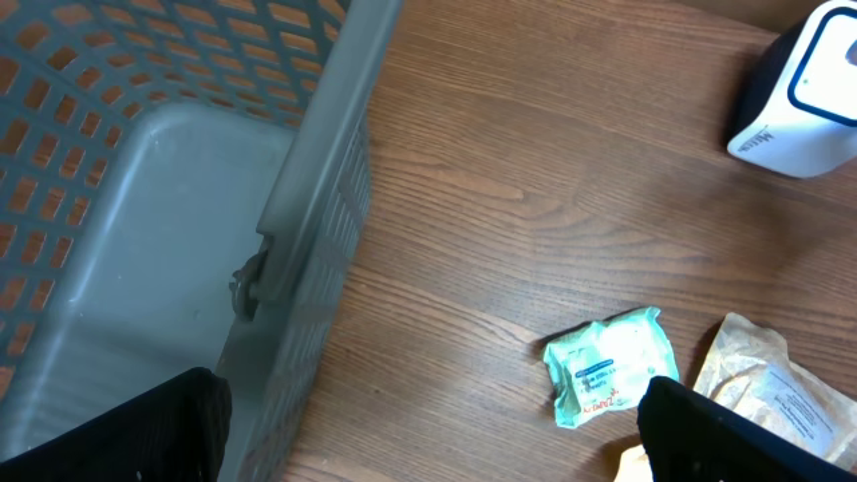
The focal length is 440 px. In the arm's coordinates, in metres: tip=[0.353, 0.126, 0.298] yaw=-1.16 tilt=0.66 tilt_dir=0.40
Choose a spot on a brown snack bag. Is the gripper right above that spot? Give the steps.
Brown snack bag: at (751, 380)
Spot straight below the gripper: (424, 347)
Offset right in the image ≈ 0.274 m
Offset up in the image ≈ -0.025 m
Image right, in the arm's axes = (cos(yaw), sin(yaw)) = (cos(-1.16), sin(-1.16)) = (0.399, -0.917)
Image up, in the arm's axes = (-sin(yaw), cos(yaw)) = (0.917, 0.399)
Move = offset right * image right + offset up * image up = 0.274 * (0.399, -0.917) + (-0.025) * (0.917, 0.399) = (0.086, -0.261) m
Goal = tip + move = (0.353, 0.126) + (0.086, -0.261) = (0.439, -0.135) m
Distance to move = sqrt(0.086^2 + (-0.261)^2) = 0.275 m
Lined up (within 0.02 m)? 0.275 >= 0.02, so no
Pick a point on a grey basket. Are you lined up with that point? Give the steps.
Grey basket: at (168, 154)
Spot straight below the gripper: (424, 347)
Offset right in the image ≈ -0.238 m
Offset up in the image ≈ 0.171 m
Image right, in the arm's axes = (cos(yaw), sin(yaw)) = (cos(-1.16), sin(-1.16)) = (0.399, -0.917)
Image up, in the arm's axes = (-sin(yaw), cos(yaw)) = (0.917, 0.399)
Move = offset right * image right + offset up * image up = -0.238 * (0.399, -0.917) + 0.171 * (0.917, 0.399) = (0.062, 0.286) m
Goal = tip + move = (0.353, 0.126) + (0.062, 0.286) = (0.415, 0.412) m
Distance to move = sqrt(0.062^2 + 0.286^2) = 0.293 m
Lined up (within 0.02 m)? 0.293 >= 0.02, so no
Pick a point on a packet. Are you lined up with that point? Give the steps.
Packet: at (605, 359)
Spot straight below the gripper: (424, 347)
Offset right in the image ≈ 0.153 m
Offset up in the image ≈ -0.009 m
Image right, in the arm's axes = (cos(yaw), sin(yaw)) = (cos(-1.16), sin(-1.16)) = (0.399, -0.917)
Image up, in the arm's axes = (-sin(yaw), cos(yaw)) = (0.917, 0.399)
Move = offset right * image right + offset up * image up = 0.153 * (0.399, -0.917) + (-0.009) * (0.917, 0.399) = (0.053, -0.144) m
Goal = tip + move = (0.353, 0.126) + (0.053, -0.144) = (0.406, -0.018) m
Distance to move = sqrt(0.053^2 + (-0.144)^2) = 0.153 m
Lined up (within 0.02 m)? 0.153 >= 0.02, so no
